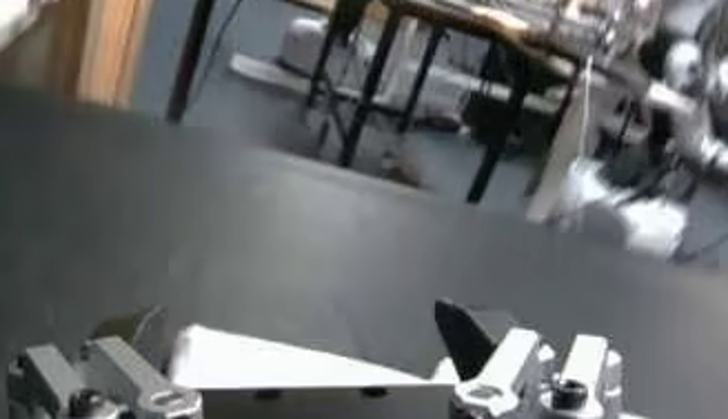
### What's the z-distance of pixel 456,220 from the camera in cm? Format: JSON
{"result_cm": 60.8}

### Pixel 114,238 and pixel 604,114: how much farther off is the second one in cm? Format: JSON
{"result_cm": 339.0}

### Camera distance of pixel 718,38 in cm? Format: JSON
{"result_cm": 281.0}

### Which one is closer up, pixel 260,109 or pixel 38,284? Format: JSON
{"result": "pixel 38,284"}

